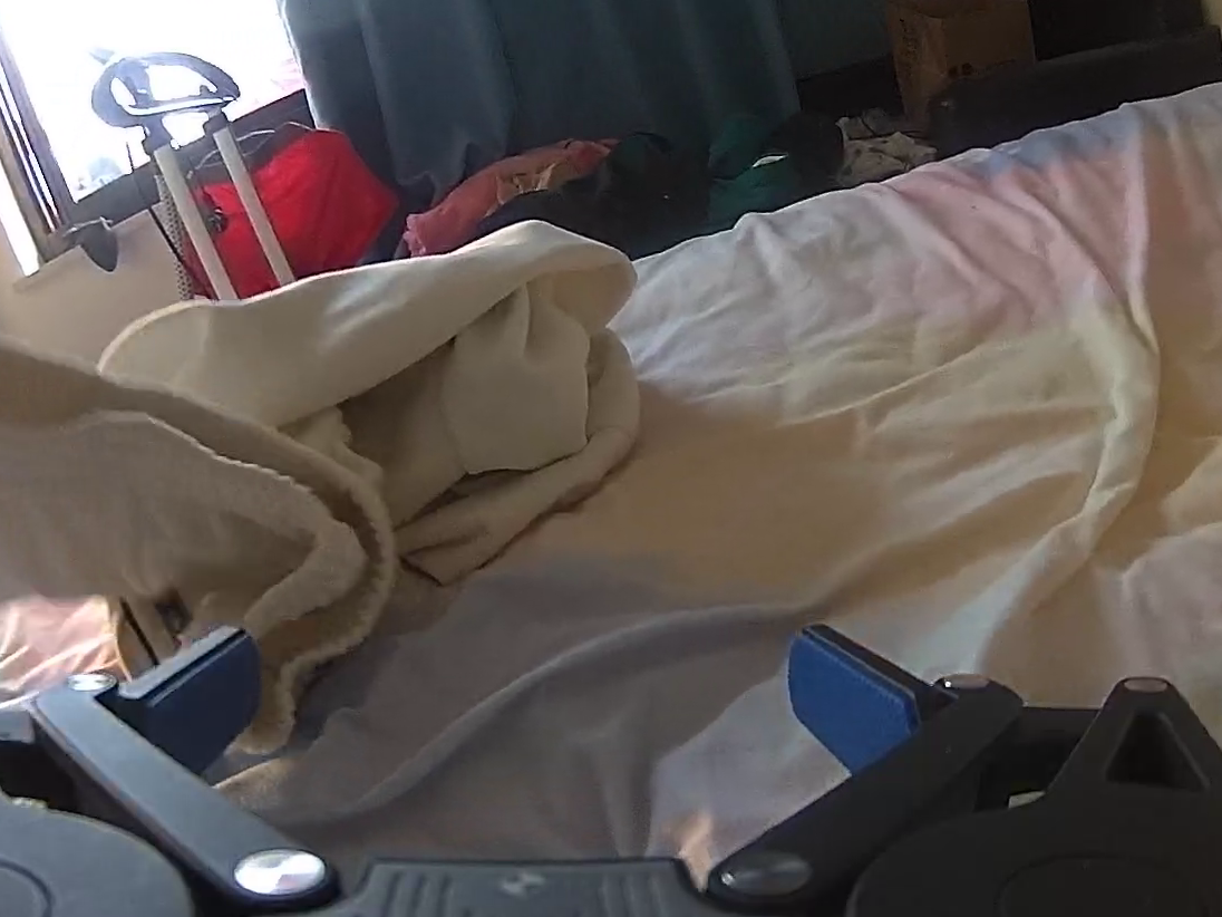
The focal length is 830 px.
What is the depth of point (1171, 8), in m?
0.968
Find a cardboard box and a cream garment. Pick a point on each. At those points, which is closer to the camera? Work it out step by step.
Cardboard box: at (967, 30), depth ≈ 122.6 cm
Cream garment: at (471, 383), depth ≈ 38.6 cm
Depths: 38.6 < 122.6
Answer: cream garment
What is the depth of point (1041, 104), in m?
0.930
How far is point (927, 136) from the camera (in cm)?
132.1
